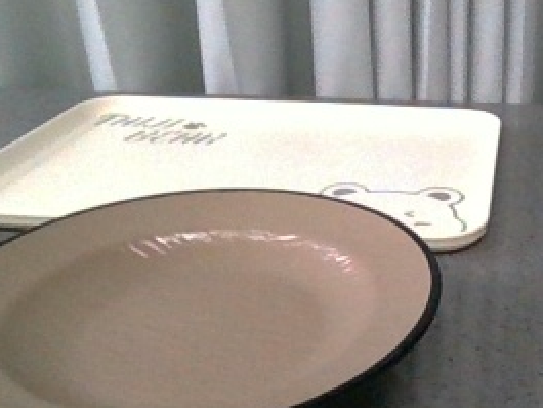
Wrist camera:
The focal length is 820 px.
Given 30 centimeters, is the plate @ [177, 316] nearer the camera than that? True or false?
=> false
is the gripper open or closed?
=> can't tell, no gripper in view
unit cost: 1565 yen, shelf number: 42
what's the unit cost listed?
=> 1565 yen
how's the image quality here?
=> it's a bit soft and grainy, with some shiny glare.
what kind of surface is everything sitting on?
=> a dark grey tabletop
